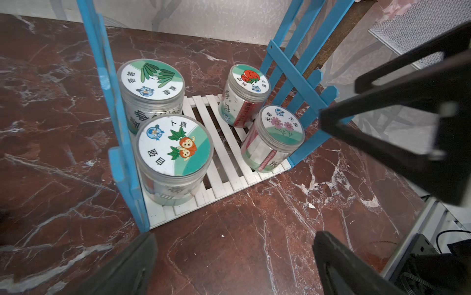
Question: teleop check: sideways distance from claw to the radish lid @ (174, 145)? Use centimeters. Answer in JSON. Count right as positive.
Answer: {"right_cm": -6.6}

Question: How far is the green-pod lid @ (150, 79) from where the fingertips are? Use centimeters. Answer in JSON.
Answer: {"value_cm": 21.7}

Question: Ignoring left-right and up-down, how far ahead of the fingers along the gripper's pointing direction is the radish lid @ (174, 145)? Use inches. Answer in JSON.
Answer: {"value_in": 4.0}

